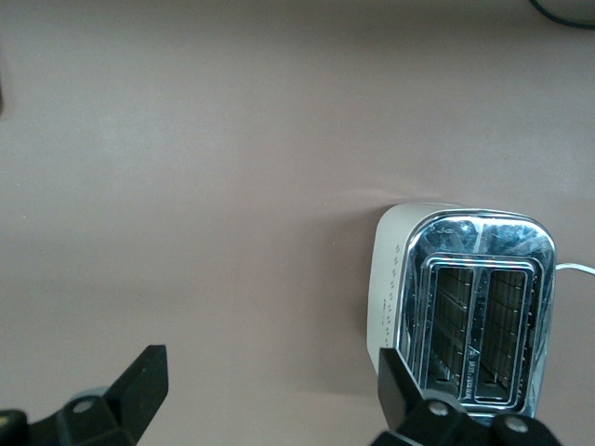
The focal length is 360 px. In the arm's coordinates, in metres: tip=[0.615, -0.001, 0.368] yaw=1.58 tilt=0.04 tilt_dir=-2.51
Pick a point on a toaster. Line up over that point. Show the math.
Toaster: at (461, 278)
Spot straight below the gripper: (297, 244)
Error right in the picture ≈ 0.176 m
Error up in the picture ≈ -0.016 m
Picture right, in the arm's axes = (cos(yaw), sin(yaw)) = (cos(1.58), sin(1.58)) = (-0.009, 1.000)
Picture up, in the arm's axes = (-sin(yaw), cos(yaw)) = (-1.000, -0.009)
Move = error right × picture right + error up × picture up = 0.176 × (-0.009, 1.000) + (-0.016) × (-1.000, -0.009) = (0.014, 0.176) m
Target = tip + move = (0.615, -0.001) + (0.014, 0.176) = (0.629, 0.175) m
Distance to move = √(0.014² + 0.176²) = 0.177 m
Already lined up (within 0.02 m)? 0.177 ≥ 0.02, so no
